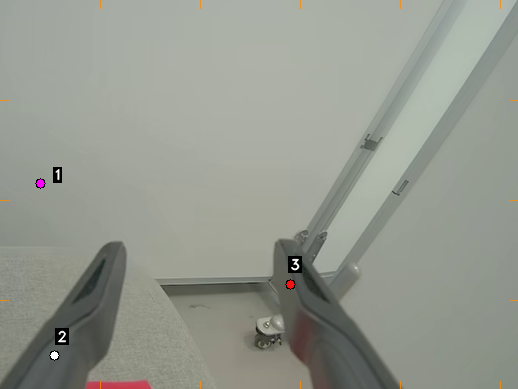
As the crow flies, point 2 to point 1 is 55.6 centimeters.
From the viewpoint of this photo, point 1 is 52.8 centimeters away.
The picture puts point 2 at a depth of 6.3 centimeters.
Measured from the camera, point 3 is 9.1 centimeters away.
